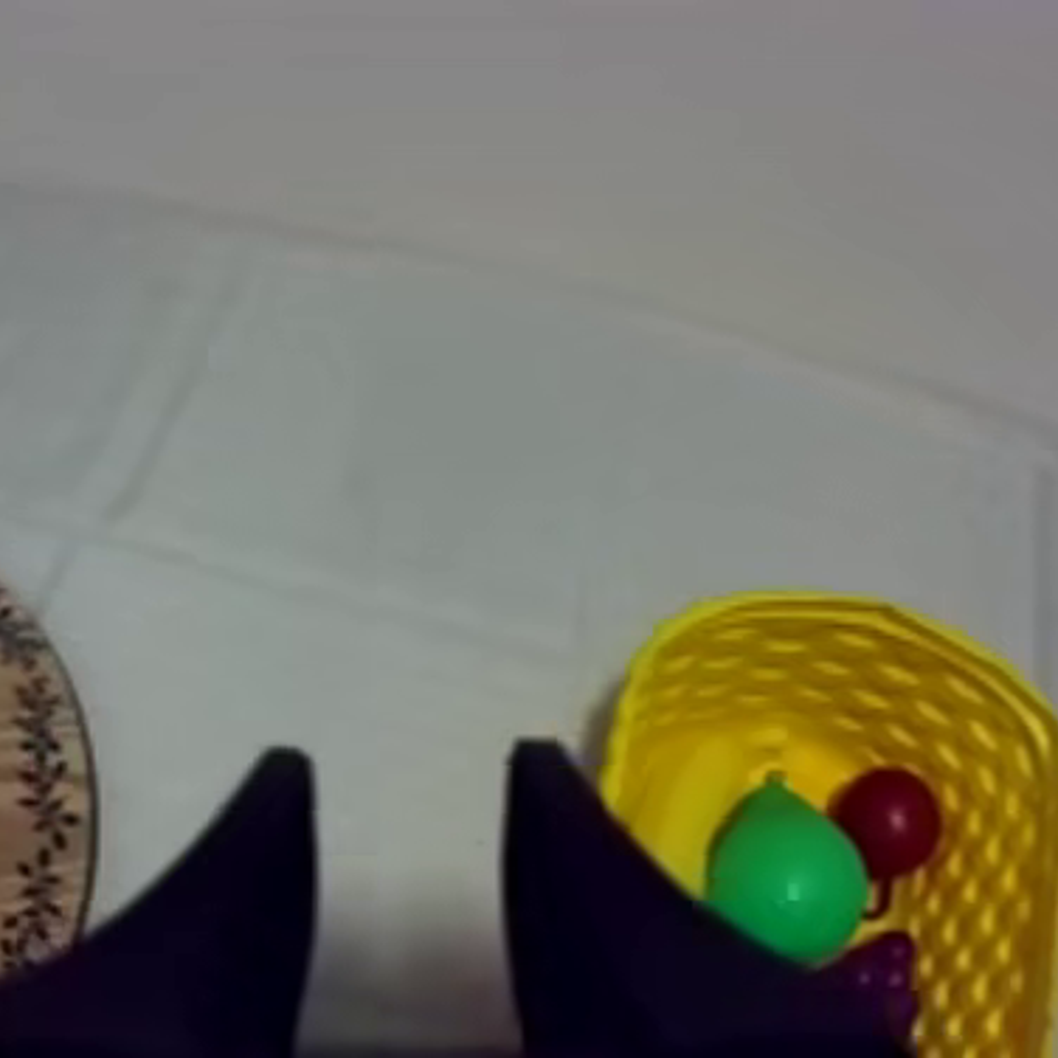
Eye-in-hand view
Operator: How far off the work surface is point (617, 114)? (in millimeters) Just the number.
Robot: 116
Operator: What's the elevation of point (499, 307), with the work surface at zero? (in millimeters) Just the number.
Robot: 0
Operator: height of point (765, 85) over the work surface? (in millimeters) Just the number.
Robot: 153
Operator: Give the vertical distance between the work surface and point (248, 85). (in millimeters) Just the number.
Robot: 91
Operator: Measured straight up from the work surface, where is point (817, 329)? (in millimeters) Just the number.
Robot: 20
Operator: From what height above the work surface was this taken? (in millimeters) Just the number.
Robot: 430
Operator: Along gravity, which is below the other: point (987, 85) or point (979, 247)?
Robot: point (979, 247)
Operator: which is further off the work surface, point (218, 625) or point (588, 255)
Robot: point (588, 255)
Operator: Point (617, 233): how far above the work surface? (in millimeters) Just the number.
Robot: 46
